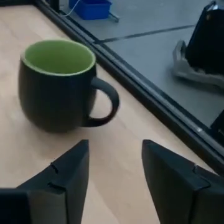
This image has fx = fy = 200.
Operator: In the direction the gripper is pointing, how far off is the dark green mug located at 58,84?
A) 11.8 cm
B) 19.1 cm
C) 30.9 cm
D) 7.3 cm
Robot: A)
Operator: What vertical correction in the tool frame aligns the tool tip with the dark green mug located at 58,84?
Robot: up by 0.9 cm
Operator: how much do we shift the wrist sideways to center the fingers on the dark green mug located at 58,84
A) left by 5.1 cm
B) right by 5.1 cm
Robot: A)
